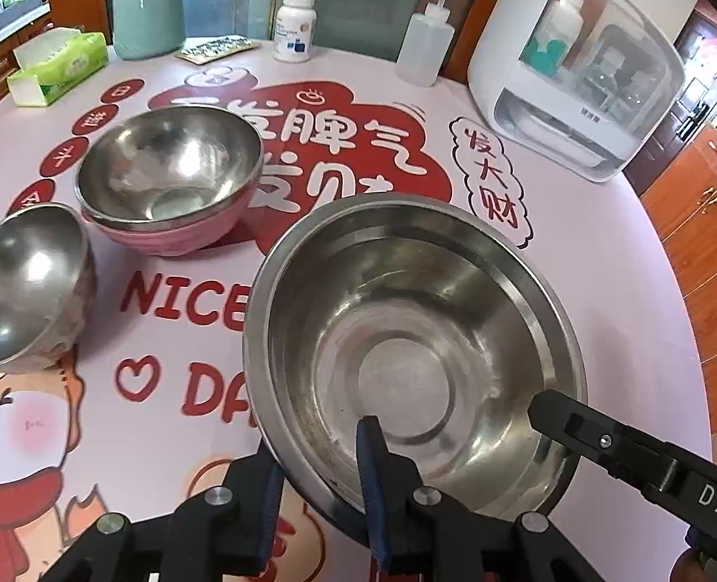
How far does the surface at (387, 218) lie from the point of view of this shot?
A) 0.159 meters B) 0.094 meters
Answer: A
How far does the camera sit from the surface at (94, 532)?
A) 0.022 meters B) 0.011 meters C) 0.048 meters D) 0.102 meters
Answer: C
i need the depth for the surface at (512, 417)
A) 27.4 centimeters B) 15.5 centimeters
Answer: B
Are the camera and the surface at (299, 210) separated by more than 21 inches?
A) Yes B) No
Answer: B
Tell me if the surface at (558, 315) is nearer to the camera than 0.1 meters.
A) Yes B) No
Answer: B
